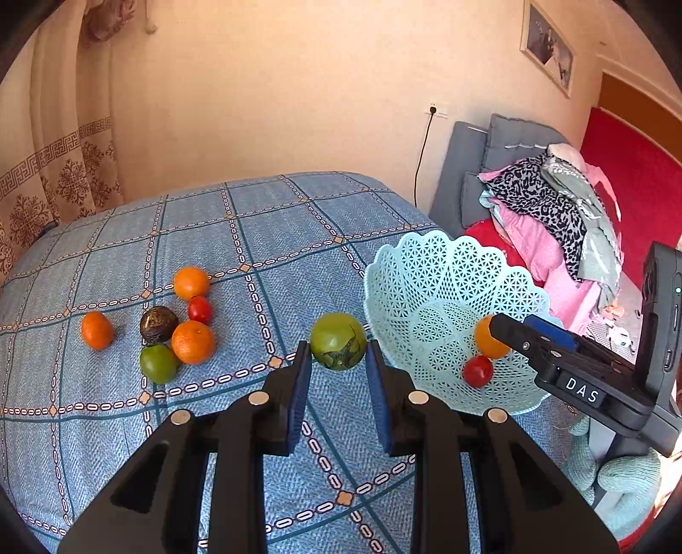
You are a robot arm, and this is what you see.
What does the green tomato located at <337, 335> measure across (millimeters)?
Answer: 27 mm
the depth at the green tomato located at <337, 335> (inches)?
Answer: 4.5 in
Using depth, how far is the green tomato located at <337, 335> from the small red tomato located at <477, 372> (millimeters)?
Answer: 158 mm
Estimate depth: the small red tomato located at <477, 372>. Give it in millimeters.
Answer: 198 mm
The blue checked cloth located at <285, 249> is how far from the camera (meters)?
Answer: 0.332 m
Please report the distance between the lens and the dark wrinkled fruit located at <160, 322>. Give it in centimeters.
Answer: 20.1 cm
